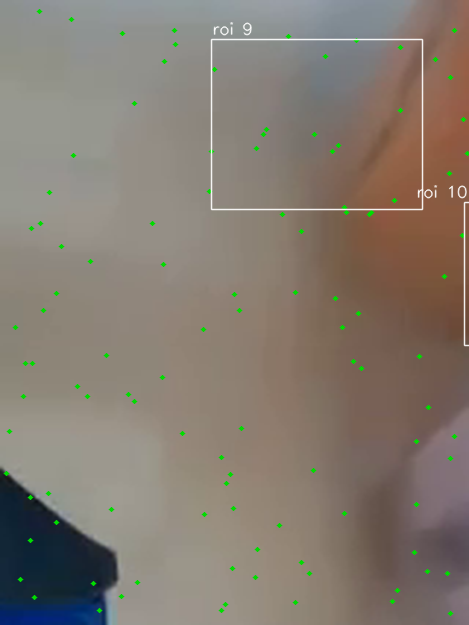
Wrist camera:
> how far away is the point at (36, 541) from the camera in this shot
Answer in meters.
0.082 m
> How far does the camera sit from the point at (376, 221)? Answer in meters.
0.266 m
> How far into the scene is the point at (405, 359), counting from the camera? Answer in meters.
0.268 m
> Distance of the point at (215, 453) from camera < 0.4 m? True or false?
true
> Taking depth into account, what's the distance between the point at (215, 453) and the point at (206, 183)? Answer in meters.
0.080 m
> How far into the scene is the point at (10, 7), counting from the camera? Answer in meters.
0.279 m
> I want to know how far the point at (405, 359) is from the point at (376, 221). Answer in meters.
0.038 m
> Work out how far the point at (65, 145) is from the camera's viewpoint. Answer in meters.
0.262 m
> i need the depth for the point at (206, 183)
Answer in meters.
0.274 m
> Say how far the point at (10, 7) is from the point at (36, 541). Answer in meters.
0.224 m
